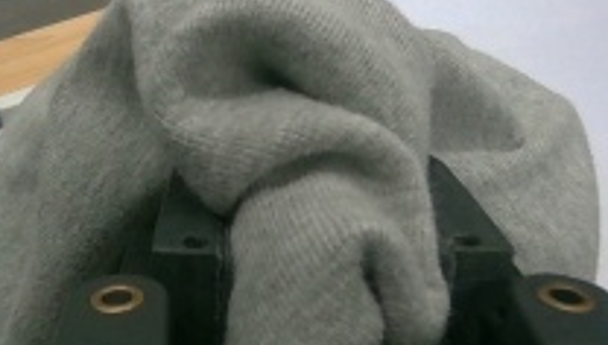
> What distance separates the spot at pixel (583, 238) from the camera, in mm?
approximately 115 millimeters
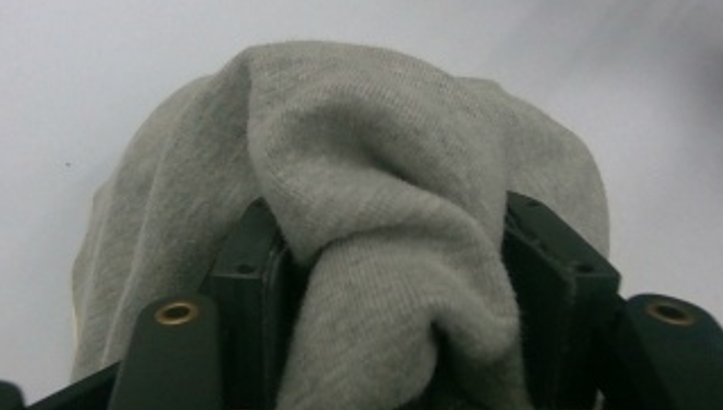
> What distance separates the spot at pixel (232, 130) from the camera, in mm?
approximately 102 millimeters
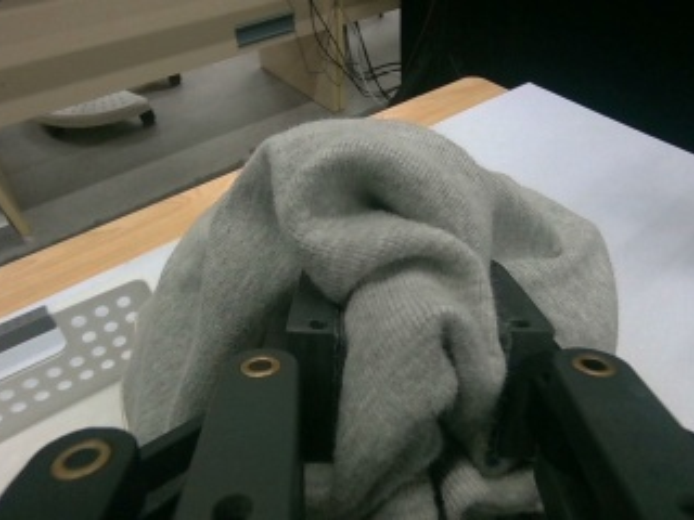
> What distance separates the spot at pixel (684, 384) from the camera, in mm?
approximately 341 millimeters
